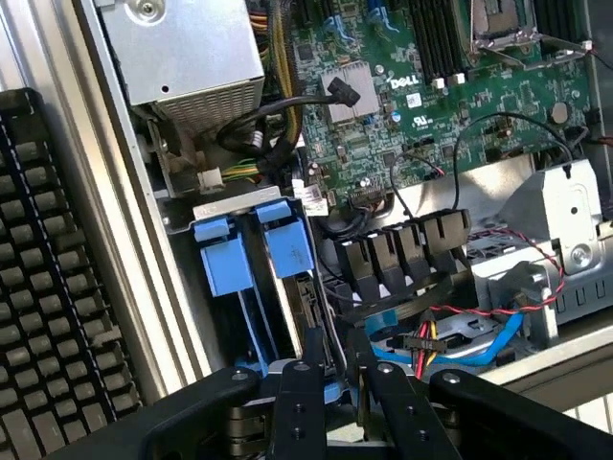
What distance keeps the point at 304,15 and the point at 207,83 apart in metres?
0.183

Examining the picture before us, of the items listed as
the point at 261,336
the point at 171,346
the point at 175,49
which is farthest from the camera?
the point at 171,346

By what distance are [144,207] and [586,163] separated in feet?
1.038

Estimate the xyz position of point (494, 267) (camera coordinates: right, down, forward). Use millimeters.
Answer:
(143, 26, 284)

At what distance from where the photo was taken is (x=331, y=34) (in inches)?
12.82

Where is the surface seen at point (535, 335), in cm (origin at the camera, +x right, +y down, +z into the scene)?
(14.8, 6.6, 24.0)

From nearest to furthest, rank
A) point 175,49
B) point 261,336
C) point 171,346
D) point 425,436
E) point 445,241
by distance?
point 425,436
point 175,49
point 261,336
point 445,241
point 171,346

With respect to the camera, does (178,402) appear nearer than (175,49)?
Yes

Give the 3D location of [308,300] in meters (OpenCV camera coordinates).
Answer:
(0.001, 0.036, 0.207)

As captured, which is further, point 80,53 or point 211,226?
point 80,53

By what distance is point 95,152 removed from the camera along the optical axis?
1.047 ft

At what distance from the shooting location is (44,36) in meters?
0.305

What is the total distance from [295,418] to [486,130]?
14.05 inches

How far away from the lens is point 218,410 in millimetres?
93

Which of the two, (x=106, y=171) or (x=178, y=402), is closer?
(x=178, y=402)

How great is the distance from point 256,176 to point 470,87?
233mm

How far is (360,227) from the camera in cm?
33.2

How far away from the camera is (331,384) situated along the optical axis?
0.684ft

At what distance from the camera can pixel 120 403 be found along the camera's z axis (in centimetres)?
31.0

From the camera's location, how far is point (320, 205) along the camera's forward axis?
28.2 cm

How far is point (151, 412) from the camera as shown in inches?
3.33

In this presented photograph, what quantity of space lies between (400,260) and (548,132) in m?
0.229
